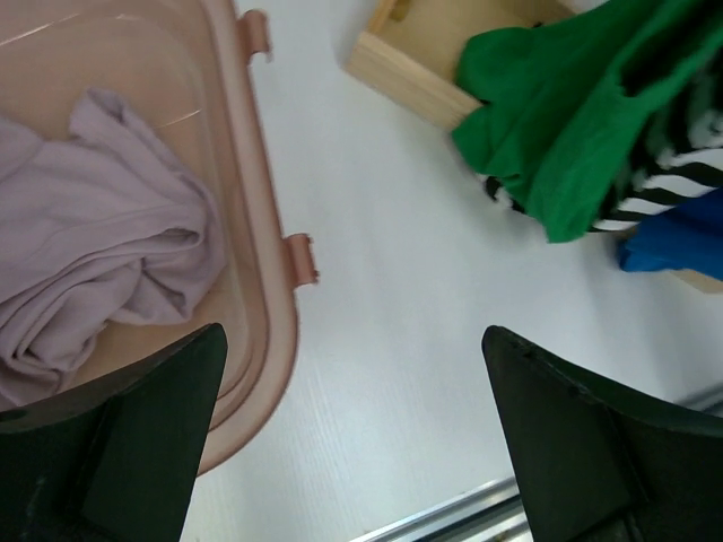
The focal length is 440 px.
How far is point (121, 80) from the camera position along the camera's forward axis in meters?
0.398

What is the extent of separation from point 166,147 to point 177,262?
0.364ft

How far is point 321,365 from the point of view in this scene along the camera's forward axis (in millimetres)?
412

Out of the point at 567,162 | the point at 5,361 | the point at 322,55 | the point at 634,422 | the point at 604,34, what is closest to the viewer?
the point at 634,422

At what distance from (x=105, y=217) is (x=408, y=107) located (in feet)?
1.082

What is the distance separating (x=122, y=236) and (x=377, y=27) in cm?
32.0

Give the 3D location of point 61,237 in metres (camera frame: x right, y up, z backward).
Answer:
(-0.216, 0.027, -0.313)

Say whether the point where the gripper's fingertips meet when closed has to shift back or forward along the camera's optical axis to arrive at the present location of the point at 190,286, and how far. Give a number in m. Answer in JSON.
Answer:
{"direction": "forward", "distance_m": 0.205}

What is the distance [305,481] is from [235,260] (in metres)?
0.206

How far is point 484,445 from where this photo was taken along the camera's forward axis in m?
0.448

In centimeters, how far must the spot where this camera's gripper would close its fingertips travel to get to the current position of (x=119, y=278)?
24.4

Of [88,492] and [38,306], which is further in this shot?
[38,306]

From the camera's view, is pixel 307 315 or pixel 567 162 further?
pixel 307 315

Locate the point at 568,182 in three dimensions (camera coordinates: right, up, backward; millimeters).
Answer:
(171, 77, -365)

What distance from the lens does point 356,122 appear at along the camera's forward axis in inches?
18.73

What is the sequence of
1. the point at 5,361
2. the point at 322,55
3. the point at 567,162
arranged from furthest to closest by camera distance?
the point at 322,55
the point at 567,162
the point at 5,361

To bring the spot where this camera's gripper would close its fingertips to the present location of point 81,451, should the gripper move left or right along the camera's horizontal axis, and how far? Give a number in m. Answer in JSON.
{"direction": "left", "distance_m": 0.044}

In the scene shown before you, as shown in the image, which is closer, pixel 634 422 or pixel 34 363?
pixel 634 422

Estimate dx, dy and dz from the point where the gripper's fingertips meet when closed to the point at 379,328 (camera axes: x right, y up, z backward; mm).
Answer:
(18, -33, -288)

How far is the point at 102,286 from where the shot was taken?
308 millimetres

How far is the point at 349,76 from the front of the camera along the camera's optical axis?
48.4cm

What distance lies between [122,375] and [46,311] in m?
0.250

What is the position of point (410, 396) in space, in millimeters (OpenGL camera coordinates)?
(47, -120, -433)

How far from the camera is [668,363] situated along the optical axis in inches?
21.71

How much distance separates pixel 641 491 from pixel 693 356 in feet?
2.093

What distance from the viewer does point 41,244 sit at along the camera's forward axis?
0.308 metres

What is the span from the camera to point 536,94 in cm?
45.5
